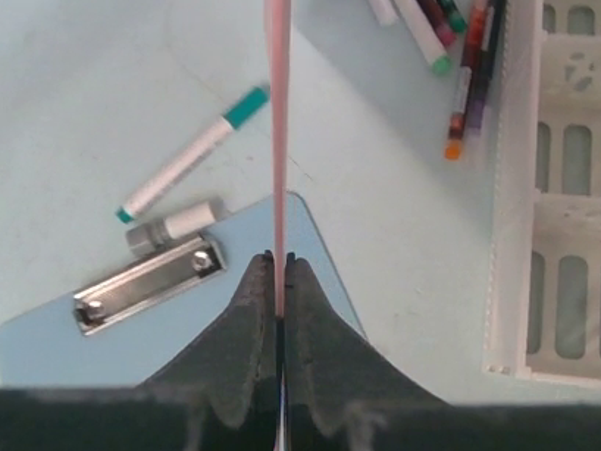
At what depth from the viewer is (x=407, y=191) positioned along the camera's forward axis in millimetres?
390

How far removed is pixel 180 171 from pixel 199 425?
15.13 inches

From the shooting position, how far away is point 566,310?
1.197 ft

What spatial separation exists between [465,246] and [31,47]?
1.077 ft

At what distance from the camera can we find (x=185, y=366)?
0.281 feet

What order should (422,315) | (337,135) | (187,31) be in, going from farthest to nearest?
(187,31)
(337,135)
(422,315)

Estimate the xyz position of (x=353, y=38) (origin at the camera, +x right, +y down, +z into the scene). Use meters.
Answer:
(0.035, -0.123, 0.414)

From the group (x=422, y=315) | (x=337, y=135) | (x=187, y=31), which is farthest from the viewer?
(x=187, y=31)

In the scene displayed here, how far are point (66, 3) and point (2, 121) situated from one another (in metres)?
0.097

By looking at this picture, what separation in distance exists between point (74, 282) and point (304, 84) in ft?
0.644

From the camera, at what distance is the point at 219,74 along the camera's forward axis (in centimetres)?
42.1

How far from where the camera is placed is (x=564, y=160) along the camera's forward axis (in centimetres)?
38.2

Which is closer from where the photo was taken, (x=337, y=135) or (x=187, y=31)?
(x=337, y=135)

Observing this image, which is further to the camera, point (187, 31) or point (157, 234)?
point (187, 31)

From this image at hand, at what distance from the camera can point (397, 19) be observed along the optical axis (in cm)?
41.3

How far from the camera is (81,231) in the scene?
0.410 metres

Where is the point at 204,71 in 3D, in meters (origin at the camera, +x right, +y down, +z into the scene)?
(-0.065, -0.104, 0.423)

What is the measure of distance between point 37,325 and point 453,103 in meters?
0.298

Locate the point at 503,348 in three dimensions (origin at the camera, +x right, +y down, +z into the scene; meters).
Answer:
(0.102, 0.062, 0.324)

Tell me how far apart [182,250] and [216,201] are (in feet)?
0.124

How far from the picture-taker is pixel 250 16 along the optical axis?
16.82 inches

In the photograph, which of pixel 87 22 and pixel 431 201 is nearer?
pixel 431 201

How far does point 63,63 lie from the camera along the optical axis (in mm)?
438
